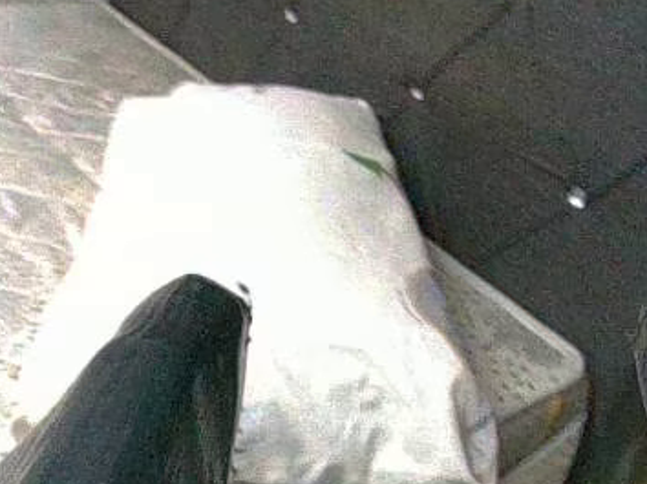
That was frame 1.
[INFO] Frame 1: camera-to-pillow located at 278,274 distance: 23.1 in.
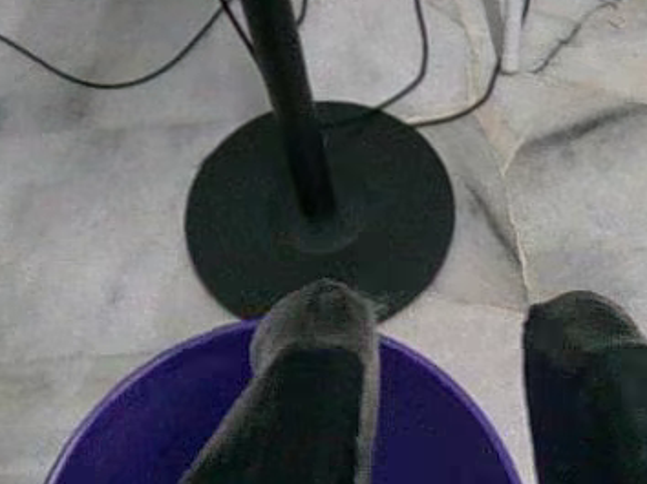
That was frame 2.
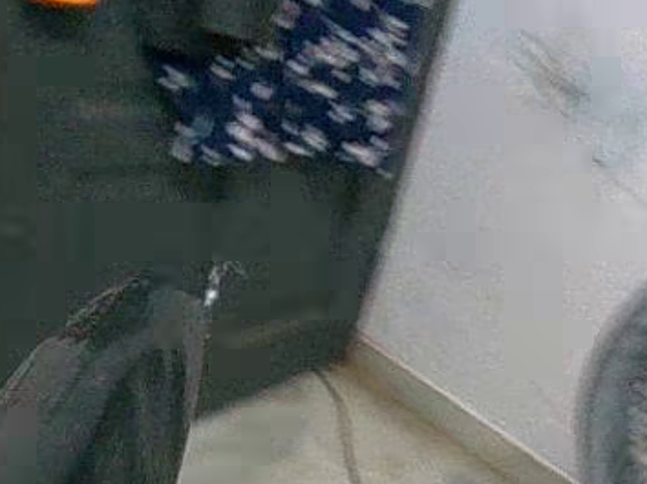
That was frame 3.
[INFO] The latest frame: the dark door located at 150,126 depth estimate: 38.1 in.
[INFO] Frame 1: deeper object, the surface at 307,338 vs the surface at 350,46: The surface at 350,46.
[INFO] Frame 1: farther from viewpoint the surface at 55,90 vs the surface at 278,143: The surface at 55,90.
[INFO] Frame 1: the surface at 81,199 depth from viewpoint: 36.4 in.
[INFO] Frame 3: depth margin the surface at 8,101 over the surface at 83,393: 30.8 in.
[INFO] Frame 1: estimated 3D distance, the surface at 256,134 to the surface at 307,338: 11.5 in.
